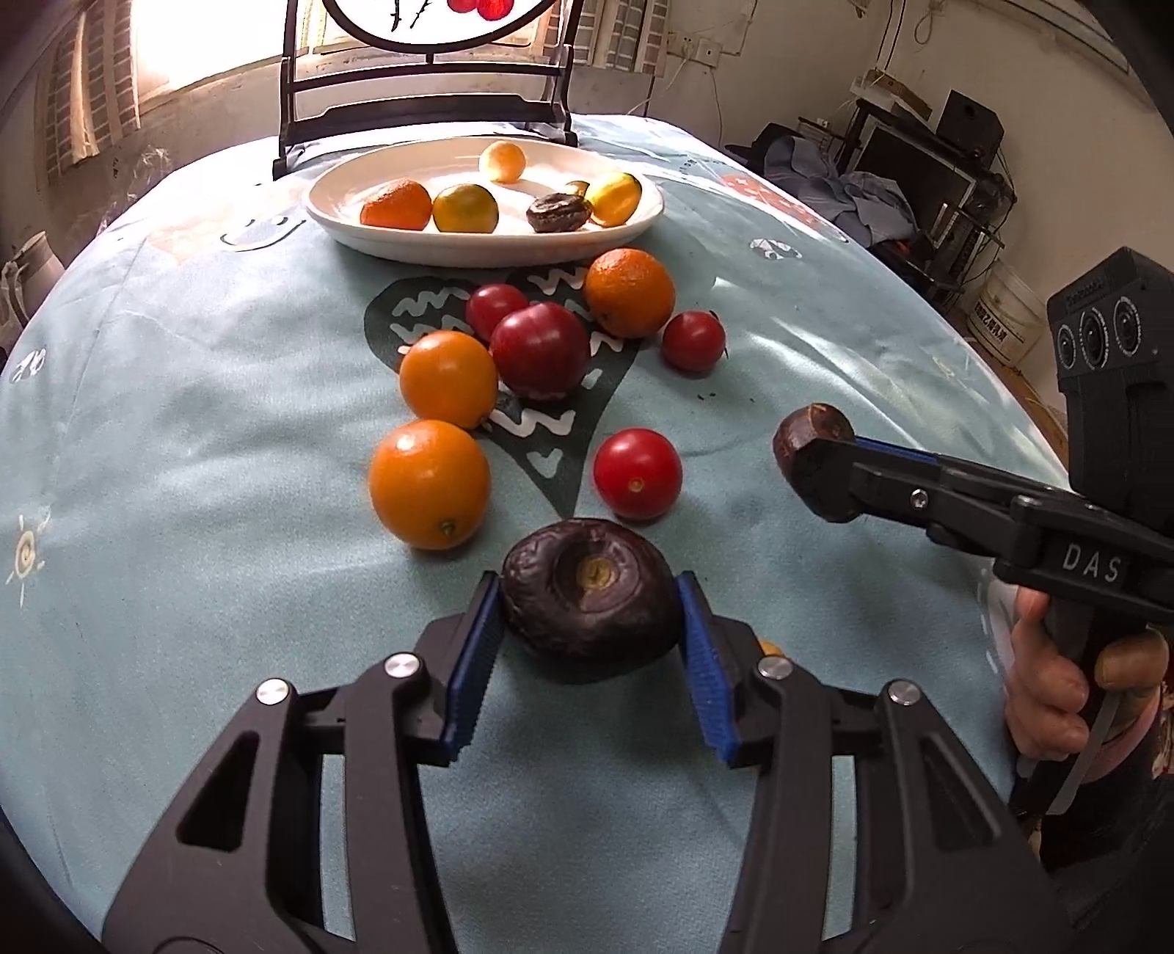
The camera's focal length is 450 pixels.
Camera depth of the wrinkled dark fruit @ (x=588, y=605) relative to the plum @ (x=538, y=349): closer.
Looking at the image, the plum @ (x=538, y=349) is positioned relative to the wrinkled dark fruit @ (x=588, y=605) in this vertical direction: up.
